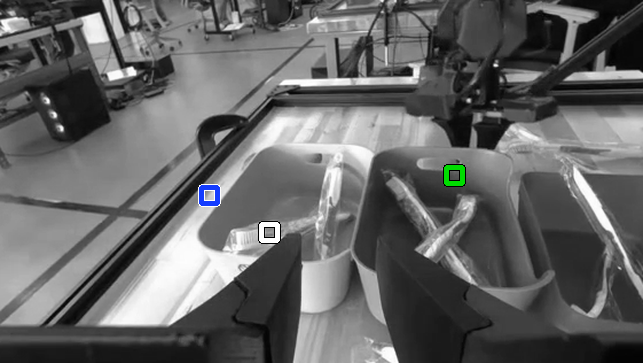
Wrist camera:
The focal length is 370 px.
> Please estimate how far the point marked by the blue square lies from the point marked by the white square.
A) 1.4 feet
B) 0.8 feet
B
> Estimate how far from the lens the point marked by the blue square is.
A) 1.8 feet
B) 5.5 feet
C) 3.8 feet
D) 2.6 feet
A
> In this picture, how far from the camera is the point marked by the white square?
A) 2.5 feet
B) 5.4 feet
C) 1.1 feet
C
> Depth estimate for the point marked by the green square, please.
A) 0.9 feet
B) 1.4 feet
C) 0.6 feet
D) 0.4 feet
B
